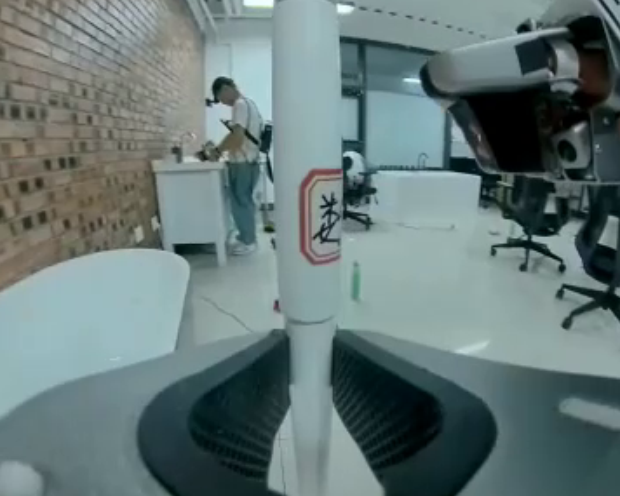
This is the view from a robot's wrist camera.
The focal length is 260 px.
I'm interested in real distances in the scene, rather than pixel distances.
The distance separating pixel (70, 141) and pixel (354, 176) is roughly 242cm.
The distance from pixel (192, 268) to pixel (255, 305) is 69cm.
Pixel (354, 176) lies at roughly 268cm from the camera.
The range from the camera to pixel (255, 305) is 150cm.
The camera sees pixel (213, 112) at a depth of 289cm.
